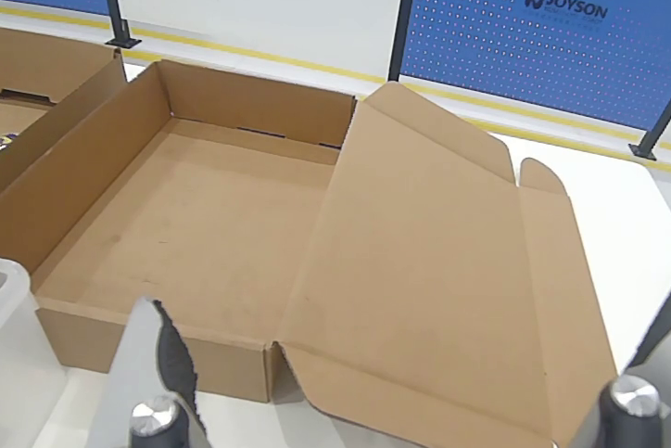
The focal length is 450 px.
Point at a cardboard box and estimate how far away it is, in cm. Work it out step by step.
Position in the image: (421, 287)
Endpoints: (23, 173), (599, 313)
Span in the image = √((599 − 23)² + (313 − 173)²) = 593 px
True span ≈ 48.0 cm
Depth = focal length × true span / span in the image = 450 × 48.0 / 593 = 36.4 cm
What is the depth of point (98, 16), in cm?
228.4
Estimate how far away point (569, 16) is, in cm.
204.7
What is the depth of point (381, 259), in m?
0.332
